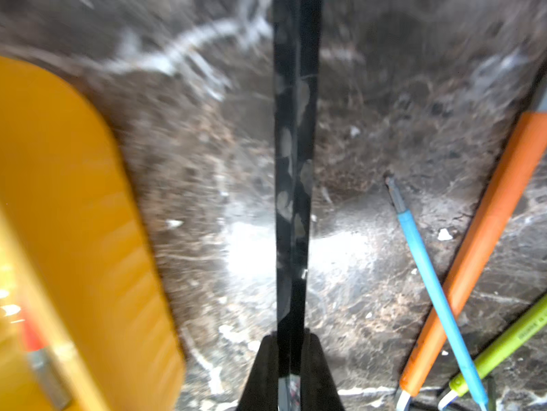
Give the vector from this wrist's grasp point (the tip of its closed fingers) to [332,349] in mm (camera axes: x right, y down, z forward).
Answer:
(34, 37, 55)

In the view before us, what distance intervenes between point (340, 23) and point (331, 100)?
25 millimetres

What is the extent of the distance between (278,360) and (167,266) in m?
0.096

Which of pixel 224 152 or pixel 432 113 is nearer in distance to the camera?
pixel 432 113

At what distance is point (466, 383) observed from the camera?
0.126 m

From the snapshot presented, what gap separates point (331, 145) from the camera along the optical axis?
106 millimetres

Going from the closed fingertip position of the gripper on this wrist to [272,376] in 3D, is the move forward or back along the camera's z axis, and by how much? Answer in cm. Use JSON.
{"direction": "back", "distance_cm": 2.6}

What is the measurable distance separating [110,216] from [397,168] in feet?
0.457

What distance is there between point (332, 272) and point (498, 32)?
0.381ft

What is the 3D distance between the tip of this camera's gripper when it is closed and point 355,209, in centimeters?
6.4

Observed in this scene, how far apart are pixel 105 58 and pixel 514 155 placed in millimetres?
182

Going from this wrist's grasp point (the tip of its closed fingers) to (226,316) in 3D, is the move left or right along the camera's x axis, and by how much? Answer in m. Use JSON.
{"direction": "left", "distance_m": 0.037}

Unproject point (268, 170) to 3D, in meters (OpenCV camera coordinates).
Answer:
(-0.002, -0.016, 0.116)

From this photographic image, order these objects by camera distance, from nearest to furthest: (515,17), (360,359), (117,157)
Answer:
1. (515,17)
2. (117,157)
3. (360,359)

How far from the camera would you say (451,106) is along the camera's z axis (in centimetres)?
9.1

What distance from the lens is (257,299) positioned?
5.74 inches

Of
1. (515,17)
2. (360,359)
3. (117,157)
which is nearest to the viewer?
(515,17)

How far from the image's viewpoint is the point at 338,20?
0.089 meters

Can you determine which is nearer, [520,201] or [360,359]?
[520,201]

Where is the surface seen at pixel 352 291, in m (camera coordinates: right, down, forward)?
(0.046, 0.046, 0.130)

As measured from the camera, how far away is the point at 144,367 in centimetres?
13.1

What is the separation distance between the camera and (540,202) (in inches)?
3.77

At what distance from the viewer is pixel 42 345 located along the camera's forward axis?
186 millimetres

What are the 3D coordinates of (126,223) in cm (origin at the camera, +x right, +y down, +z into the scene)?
(-7.8, 0.9, 12.8)

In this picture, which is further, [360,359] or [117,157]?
[360,359]

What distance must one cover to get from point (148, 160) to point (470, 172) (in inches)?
6.16

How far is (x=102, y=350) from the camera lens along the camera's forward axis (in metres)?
0.105
